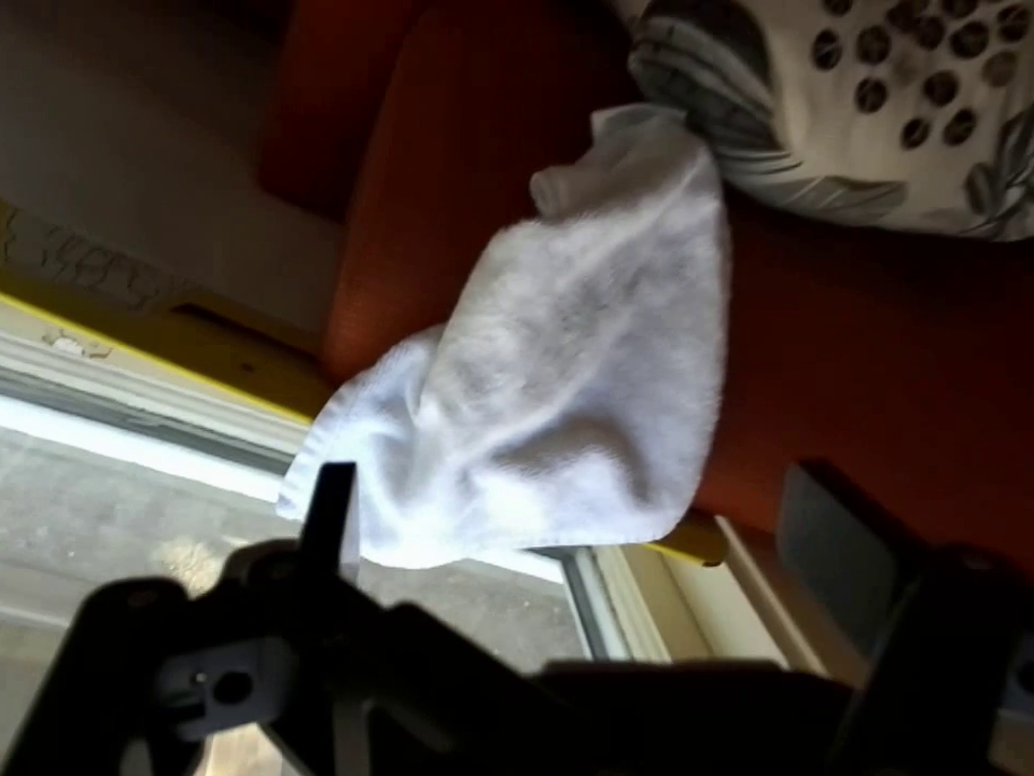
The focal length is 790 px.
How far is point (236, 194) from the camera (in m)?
0.595
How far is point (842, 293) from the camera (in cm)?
51.1
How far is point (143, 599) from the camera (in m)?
0.107
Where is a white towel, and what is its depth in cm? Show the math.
Position in the image: (522, 427)
Endpoints: (407, 567), (724, 219)
Size in pixels = sqrt((724 - 407)^2 + (567 - 219)^2) = 471 px
Physical size: about 25.1 cm
Depth = focal length * physical size / size in pixels = 790 * 25.1 / 471 = 42.1 cm
